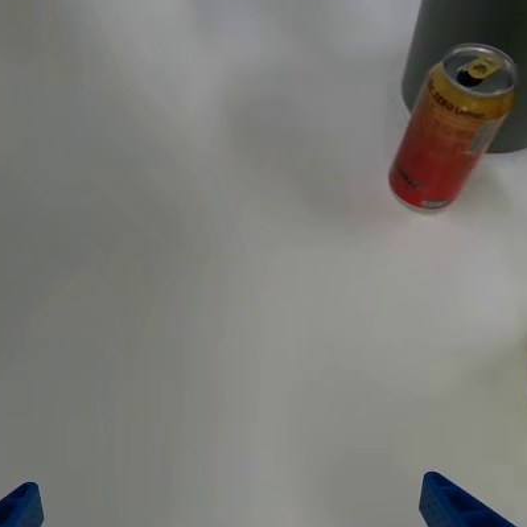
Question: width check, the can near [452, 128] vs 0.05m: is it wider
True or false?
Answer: true

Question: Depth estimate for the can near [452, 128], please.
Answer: ~0.379m

